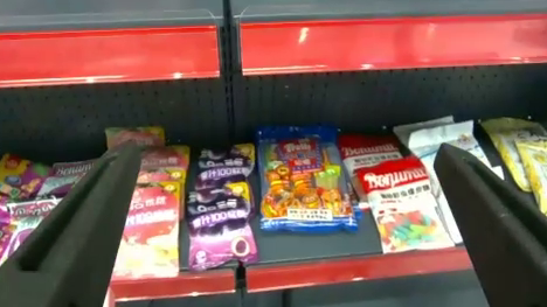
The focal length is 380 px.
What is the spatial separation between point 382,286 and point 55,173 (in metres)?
0.824

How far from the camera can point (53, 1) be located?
324 mm

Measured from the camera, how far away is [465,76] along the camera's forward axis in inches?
29.77

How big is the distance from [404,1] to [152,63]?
216mm

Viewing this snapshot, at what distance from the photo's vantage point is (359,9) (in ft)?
1.033

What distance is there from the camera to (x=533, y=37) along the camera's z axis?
0.330 meters

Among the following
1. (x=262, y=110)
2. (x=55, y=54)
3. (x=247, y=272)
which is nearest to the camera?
(x=55, y=54)

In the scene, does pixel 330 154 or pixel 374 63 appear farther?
pixel 330 154

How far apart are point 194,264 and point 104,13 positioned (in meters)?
0.403

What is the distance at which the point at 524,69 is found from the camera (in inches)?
30.05

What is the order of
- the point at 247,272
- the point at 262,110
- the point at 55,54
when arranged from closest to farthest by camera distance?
the point at 55,54 < the point at 247,272 < the point at 262,110

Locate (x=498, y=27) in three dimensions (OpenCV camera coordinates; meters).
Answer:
(0.186, -0.104, 0.323)

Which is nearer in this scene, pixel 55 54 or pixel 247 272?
pixel 55 54

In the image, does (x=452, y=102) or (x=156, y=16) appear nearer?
(x=156, y=16)

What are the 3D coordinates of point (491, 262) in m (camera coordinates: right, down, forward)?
(0.056, 0.028, 0.098)

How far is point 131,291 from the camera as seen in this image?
1.911 feet

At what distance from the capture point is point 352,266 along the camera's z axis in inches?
24.45

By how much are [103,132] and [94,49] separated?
473 millimetres

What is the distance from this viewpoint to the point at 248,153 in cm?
73.0

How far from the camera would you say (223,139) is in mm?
784

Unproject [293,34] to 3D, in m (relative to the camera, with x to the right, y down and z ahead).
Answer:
(0.017, -0.094, 0.306)

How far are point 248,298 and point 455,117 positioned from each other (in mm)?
641

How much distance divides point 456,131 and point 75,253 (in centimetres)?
78.4
